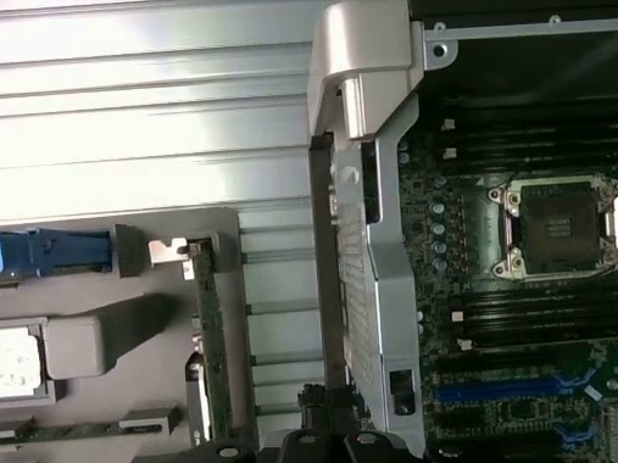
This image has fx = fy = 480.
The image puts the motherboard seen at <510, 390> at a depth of 35.2 centimeters.
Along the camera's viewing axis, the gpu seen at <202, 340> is 28.4 centimeters out.
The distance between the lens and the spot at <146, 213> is 36.5 centimeters.
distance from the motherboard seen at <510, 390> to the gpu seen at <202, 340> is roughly 23.0 centimeters
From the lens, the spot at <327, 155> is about 35.6 centimeters away.
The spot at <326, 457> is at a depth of 9.6 centimeters.
